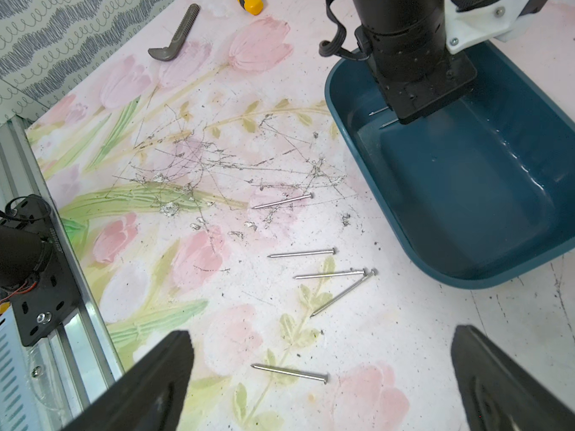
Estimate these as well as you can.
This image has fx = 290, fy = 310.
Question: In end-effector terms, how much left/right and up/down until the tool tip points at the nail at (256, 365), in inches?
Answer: Slide 2 in left and 7 in down.

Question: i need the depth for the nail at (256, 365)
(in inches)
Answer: Maybe 11 in.

